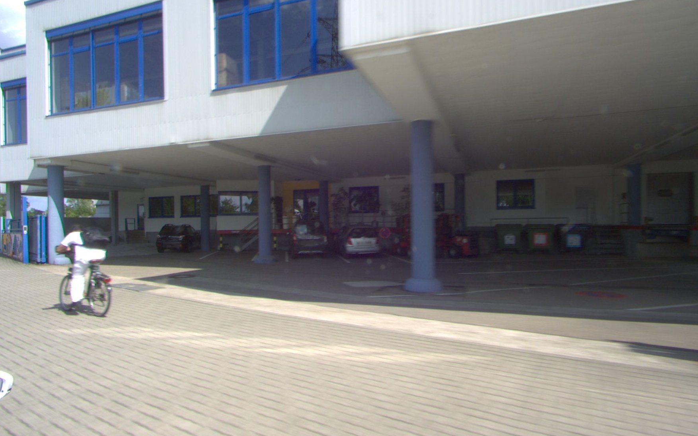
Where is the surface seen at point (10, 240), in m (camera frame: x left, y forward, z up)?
(17.46, 20.38, -1.12)

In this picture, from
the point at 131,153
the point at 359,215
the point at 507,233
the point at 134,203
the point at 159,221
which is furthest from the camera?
the point at 134,203

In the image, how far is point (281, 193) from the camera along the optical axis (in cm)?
2635

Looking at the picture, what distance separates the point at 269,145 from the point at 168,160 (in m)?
6.09

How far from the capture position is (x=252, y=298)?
327 inches

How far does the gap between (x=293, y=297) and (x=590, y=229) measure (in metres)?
17.6

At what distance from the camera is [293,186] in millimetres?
26241

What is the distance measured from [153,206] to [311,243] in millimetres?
18697

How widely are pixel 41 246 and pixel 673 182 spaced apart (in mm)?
29678

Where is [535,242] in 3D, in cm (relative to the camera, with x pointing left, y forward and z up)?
(-903, 1860, -113)

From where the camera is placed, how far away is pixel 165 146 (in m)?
14.1

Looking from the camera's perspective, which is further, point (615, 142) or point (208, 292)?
point (615, 142)

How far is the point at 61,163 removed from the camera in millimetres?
16701

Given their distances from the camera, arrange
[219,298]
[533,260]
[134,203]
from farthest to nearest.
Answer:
[134,203]
[533,260]
[219,298]

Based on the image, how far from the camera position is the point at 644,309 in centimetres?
705

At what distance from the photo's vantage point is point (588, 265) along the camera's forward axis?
14.8 m

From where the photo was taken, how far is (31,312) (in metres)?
7.24

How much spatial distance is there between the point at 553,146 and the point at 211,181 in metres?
19.8

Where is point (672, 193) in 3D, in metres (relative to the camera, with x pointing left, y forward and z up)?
(-16.36, 19.33, 1.21)

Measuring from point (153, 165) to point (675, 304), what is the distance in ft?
65.3

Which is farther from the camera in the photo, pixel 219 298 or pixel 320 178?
pixel 320 178

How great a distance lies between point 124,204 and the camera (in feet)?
104

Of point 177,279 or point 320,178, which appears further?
point 320,178
